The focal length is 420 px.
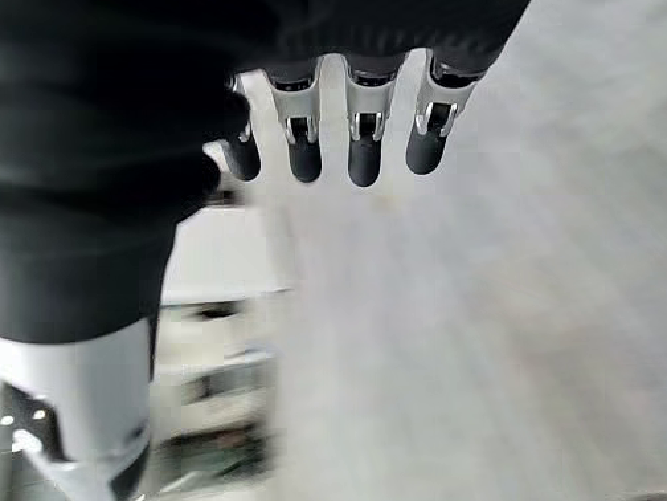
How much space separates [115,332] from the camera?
0.102 m

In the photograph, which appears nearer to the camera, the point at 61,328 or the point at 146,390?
the point at 61,328

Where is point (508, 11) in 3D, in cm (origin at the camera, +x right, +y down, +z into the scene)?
(2.7, -3.7, 6.8)

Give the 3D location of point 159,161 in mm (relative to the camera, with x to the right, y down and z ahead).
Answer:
(-25, -13, 62)

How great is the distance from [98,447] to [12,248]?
0.300 ft

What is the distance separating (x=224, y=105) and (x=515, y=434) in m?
1.120

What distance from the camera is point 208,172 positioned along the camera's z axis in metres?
0.071

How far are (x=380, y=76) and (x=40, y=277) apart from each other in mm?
87

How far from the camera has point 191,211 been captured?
76 millimetres

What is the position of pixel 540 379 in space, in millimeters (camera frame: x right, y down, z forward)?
(459, 287, 911)

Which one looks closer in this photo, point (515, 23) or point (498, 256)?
point (515, 23)

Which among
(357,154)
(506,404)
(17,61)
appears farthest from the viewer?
(506,404)

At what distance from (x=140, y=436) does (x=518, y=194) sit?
1000 mm

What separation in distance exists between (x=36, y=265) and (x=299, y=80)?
9.2 cm

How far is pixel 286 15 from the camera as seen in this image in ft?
0.192

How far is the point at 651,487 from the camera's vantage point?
69.1 cm

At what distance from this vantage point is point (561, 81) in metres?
0.881

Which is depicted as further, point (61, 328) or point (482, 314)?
point (482, 314)

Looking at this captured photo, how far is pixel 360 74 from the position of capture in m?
0.117

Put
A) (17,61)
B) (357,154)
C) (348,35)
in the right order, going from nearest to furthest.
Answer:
1. (17,61)
2. (348,35)
3. (357,154)

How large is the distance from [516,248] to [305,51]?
1013 mm

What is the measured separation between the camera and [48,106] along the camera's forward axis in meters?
0.049

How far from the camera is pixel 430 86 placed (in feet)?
0.395
